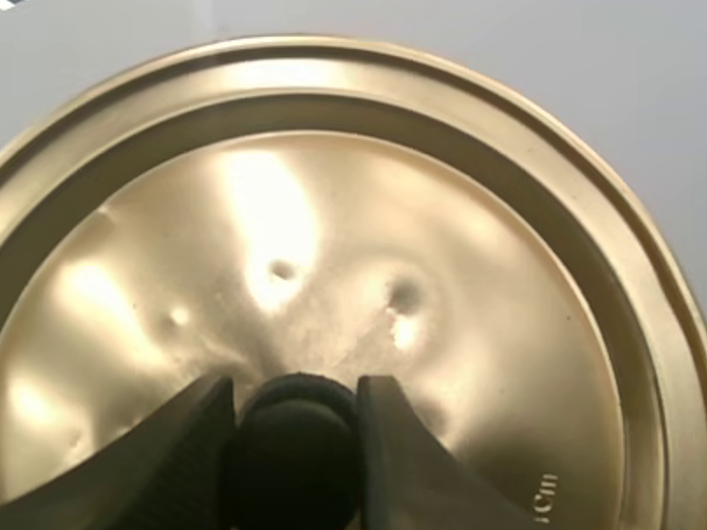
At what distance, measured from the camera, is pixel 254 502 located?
0.366ft

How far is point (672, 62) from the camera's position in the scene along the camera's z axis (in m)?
0.375

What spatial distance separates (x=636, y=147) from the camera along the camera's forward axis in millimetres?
381

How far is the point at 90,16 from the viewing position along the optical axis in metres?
0.349

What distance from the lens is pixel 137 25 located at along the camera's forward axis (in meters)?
0.350

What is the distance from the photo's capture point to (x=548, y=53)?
1.210 ft

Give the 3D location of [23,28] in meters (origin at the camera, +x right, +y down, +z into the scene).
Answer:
(-0.169, -0.121, 0.345)

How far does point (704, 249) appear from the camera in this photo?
39.8cm

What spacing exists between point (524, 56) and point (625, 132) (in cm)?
7.3

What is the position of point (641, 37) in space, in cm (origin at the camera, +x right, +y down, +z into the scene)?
(16.1, -12.8, 37.1)

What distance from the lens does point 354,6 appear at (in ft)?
1.187

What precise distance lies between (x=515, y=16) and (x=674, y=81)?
9.9 cm

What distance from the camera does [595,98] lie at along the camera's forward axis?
0.375 m

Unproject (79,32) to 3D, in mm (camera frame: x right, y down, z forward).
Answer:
(-141, -120, 348)
